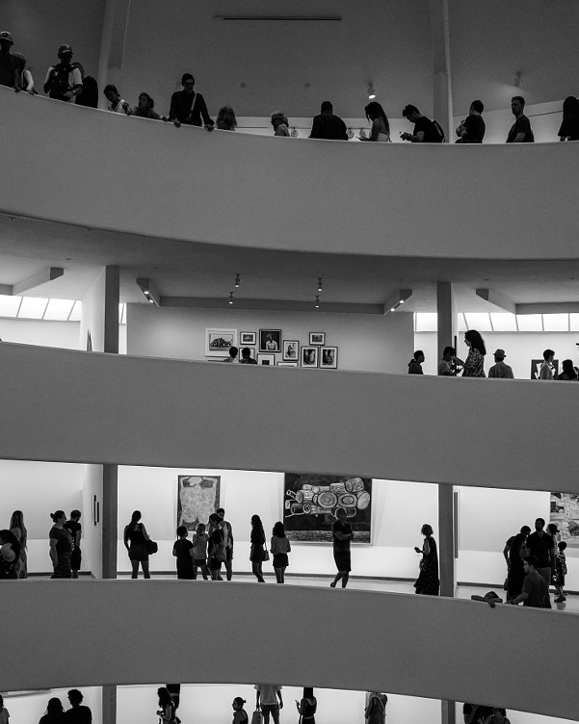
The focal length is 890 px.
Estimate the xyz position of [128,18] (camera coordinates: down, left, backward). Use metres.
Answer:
(-6.83, 3.20, -17.82)

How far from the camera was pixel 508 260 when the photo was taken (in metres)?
15.5

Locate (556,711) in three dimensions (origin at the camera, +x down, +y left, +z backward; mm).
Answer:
(5729, -4377, -14466)

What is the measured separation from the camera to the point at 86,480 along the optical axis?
68.5 ft

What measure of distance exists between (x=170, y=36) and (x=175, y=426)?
8.56 metres

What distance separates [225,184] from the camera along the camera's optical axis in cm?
1530

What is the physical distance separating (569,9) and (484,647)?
12193mm

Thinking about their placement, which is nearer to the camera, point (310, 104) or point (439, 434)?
point (439, 434)

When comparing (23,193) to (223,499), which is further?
(223,499)

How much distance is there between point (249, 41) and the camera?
18.6 m

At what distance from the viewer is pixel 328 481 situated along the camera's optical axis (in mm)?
21381

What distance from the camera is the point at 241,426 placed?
1514 centimetres

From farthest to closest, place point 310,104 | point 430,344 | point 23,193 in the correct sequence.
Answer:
point 430,344, point 310,104, point 23,193

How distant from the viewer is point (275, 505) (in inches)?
840

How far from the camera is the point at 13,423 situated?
1398cm

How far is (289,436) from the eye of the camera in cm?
1522

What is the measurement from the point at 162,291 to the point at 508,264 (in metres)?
8.06

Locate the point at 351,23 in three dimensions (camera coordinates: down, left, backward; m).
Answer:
(-6.92, -1.26, -18.35)

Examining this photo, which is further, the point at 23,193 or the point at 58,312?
the point at 58,312

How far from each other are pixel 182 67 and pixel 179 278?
175 inches

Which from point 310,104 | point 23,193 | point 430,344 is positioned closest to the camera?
point 23,193

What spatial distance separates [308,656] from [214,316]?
8953mm

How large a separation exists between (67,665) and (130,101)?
454 inches
